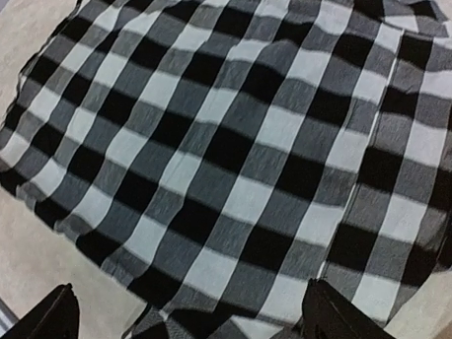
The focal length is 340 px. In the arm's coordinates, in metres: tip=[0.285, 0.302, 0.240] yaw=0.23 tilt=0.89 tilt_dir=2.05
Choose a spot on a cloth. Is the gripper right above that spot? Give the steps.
Cloth: pixel (239, 127)
Where the gripper would land: (260, 279)
Gap right in the image ≈ -0.009 m
Gap up in the image ≈ 0.151 m
Image right, in the arm's axes = (cos(yaw), sin(yaw)) = (cos(0.23), sin(0.23)) = (0.974, 0.228)
Image up, in the arm's axes = (-sin(yaw), cos(yaw)) = (-0.228, 0.974)
Move = gap right × image right + gap up × image up = -0.009 × (0.974, 0.228) + 0.151 × (-0.228, 0.974) = (-0.043, 0.145) m
Goal = tip + move = (0.285, 0.302) + (-0.043, 0.145) = (0.242, 0.447) m
Distance to move = √((-0.043)² + 0.145²) = 0.151 m
Lined up (within 0.02 m)? 0.151 ≥ 0.02, so no
